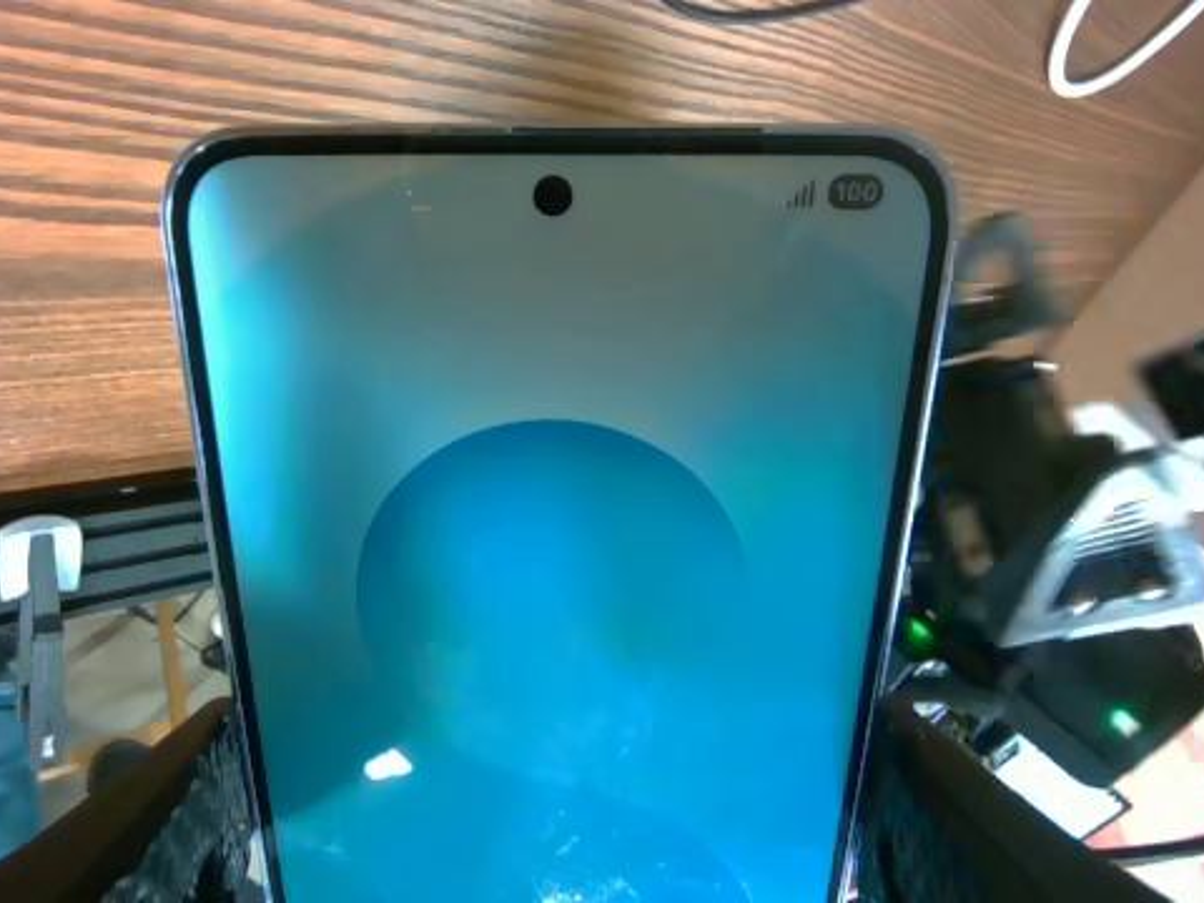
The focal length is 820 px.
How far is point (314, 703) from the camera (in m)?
0.085
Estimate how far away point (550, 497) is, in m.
0.079
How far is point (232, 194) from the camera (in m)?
0.070
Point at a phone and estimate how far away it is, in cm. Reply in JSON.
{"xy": [560, 339], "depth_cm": 7.4}
